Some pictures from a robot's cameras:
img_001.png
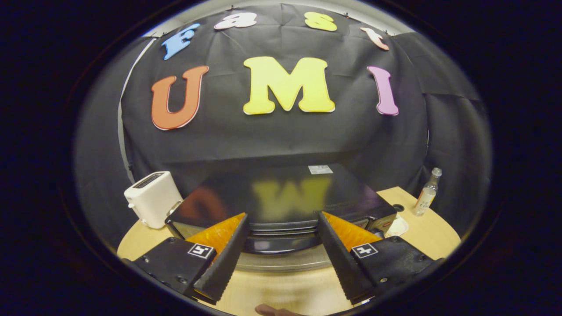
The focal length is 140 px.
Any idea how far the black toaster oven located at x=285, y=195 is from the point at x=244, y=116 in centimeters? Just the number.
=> 39
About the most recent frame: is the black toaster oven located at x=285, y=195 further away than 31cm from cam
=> no
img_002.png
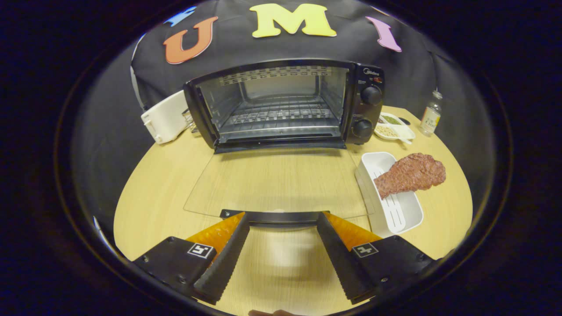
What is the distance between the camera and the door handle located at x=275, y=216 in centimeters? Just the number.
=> 15
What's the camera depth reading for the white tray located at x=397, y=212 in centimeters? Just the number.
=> 16
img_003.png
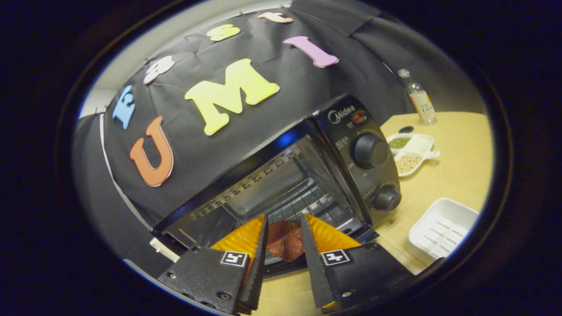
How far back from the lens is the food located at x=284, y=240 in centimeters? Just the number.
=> 15
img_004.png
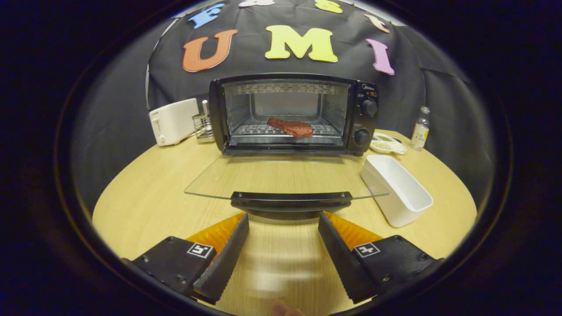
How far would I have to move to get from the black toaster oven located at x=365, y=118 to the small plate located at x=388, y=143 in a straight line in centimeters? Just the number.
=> 22
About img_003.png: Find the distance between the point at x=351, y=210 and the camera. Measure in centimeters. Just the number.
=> 15
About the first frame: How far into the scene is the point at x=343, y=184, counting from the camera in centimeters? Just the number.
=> 23
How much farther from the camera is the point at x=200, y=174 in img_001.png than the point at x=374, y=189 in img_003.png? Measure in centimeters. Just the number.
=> 38
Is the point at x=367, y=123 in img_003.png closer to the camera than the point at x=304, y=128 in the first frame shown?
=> yes
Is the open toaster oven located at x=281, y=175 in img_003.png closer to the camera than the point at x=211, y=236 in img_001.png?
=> no
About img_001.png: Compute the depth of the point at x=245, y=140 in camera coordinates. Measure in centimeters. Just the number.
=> 50
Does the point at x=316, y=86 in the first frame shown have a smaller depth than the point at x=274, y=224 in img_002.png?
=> no
